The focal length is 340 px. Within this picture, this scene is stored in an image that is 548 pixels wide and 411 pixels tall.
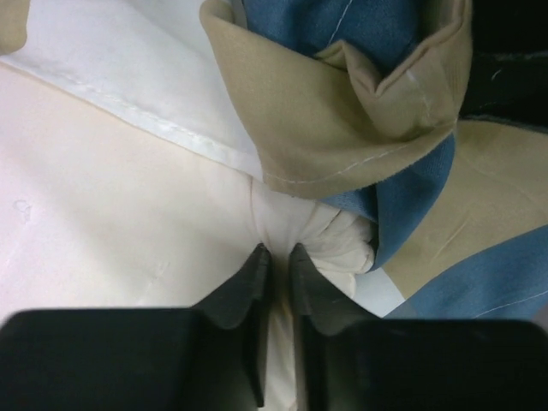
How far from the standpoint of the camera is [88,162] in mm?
168

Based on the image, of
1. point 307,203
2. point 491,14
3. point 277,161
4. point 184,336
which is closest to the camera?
point 184,336

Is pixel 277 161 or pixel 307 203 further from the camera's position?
pixel 307 203

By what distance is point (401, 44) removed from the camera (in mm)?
93

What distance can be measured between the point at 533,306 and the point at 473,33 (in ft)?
0.530

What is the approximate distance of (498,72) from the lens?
0.090 metres

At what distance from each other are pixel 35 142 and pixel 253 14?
5.46 inches

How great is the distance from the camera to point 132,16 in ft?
0.503

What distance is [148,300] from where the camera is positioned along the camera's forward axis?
0.174m

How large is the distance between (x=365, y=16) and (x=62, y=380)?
104mm

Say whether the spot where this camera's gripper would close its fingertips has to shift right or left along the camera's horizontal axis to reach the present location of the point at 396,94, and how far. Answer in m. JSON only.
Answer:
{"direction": "right", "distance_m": 0.028}

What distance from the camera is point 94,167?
168 mm

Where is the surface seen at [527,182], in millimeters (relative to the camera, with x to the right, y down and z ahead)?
(127, -12, 168)

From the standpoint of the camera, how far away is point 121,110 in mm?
159

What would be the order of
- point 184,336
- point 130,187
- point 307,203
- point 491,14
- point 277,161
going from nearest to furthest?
point 184,336
point 491,14
point 277,161
point 307,203
point 130,187

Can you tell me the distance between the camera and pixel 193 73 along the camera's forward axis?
0.487ft

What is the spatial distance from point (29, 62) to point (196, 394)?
0.191 meters

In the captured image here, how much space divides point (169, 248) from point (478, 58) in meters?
0.149

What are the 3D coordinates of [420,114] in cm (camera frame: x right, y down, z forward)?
(3.6, -2.3, 8.3)

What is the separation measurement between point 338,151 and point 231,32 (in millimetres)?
44

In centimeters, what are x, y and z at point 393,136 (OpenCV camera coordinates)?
(3.1, -1.9, 8.9)

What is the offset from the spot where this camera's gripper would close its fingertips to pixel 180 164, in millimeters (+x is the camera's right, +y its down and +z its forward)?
(-48, -39, 12)

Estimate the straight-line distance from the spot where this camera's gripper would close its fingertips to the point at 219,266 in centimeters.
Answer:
3.6

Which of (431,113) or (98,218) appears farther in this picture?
(98,218)

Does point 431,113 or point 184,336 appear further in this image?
point 431,113

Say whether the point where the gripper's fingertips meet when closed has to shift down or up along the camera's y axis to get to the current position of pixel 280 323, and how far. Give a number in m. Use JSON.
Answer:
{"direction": "down", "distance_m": 0.027}

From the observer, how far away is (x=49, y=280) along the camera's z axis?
0.175 meters
